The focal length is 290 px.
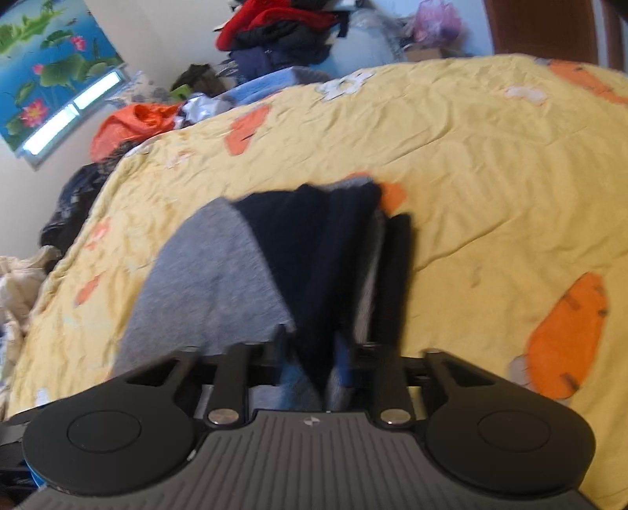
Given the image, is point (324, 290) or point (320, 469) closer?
point (320, 469)

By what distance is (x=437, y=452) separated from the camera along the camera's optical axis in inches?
1.77

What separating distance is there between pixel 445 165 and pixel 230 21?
1.716 meters

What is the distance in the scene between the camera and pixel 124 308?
0.997ft

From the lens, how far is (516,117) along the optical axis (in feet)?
0.753

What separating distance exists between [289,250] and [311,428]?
148 mm

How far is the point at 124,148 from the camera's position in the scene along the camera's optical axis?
725 mm

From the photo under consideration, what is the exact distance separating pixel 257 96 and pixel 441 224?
2.106 ft

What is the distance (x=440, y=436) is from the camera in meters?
0.049

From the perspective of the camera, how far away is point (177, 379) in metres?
0.066

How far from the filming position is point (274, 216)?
0.223 meters

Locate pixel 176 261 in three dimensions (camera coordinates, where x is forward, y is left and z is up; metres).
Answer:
(0.239, 0.118, 0.002)

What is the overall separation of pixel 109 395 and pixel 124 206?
0.610 m

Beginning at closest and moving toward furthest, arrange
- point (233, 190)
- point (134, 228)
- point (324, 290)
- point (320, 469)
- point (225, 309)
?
1. point (320, 469)
2. point (324, 290)
3. point (225, 309)
4. point (233, 190)
5. point (134, 228)

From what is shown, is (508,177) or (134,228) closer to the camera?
(508,177)

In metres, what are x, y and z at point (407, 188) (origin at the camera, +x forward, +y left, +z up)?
(0.234, -0.083, 0.064)

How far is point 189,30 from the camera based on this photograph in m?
1.806

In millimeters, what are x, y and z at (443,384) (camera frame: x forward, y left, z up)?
(67, -35, -32)

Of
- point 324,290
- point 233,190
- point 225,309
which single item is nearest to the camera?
point 324,290

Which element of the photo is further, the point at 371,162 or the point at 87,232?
the point at 87,232

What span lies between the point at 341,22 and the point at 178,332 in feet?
5.825

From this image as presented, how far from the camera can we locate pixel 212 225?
25.2cm

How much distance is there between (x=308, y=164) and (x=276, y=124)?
0.515 ft
